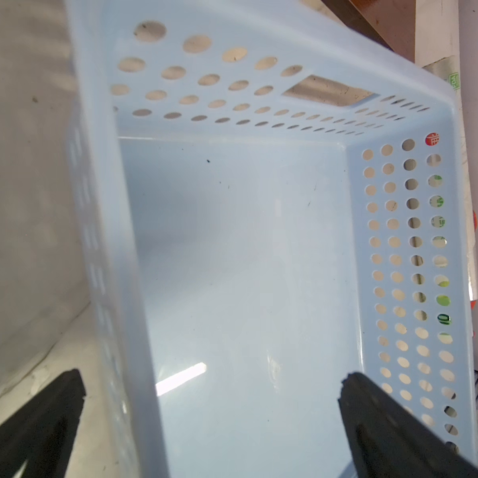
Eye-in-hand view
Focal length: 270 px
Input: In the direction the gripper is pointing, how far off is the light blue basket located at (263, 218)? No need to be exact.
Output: Only counting the approach direction, the light blue basket is forward of the fingertip plane by 11cm.
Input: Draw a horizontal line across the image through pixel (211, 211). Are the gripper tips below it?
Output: Yes.
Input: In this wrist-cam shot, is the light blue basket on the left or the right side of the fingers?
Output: Compared with the jaws, the light blue basket is off to the right.
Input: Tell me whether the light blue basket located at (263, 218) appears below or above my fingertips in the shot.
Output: The light blue basket located at (263, 218) appears above the fingertips in the shot.
